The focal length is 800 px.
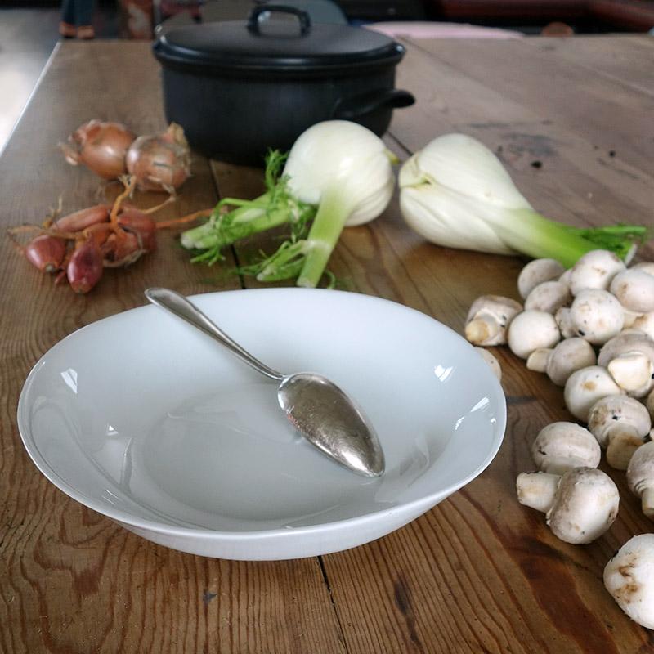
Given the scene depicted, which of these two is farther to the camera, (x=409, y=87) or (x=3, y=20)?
(x=3, y=20)

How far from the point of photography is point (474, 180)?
83 centimetres

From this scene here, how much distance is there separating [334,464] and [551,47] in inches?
68.7

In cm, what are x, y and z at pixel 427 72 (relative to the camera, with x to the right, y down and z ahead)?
(21, -53, 168)

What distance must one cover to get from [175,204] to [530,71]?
3.36ft

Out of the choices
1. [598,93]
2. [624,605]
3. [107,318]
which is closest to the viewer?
[624,605]

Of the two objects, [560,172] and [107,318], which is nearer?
[107,318]

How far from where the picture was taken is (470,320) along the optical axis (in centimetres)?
69

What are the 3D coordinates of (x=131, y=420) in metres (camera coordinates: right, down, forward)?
(-0.12, 0.06, 0.50)

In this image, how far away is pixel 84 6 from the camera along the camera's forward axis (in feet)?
13.5

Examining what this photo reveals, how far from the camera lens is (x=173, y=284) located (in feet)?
2.59

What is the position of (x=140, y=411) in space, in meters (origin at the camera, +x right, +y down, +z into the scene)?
(-0.12, 0.05, 0.51)

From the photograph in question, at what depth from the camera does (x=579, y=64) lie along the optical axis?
177 centimetres

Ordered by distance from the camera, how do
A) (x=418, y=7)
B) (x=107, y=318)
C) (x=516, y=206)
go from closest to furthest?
(x=107, y=318)
(x=516, y=206)
(x=418, y=7)

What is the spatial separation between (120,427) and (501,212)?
0.49 meters

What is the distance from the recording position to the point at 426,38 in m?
2.06

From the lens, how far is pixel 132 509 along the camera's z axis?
404 millimetres

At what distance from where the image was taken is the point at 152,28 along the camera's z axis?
14.7 ft

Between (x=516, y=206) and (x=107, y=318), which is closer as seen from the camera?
(x=107, y=318)

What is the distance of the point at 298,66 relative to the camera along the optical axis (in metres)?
0.95

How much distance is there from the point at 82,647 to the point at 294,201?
1.84ft

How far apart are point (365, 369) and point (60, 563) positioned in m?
0.23

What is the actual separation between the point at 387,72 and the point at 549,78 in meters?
0.74
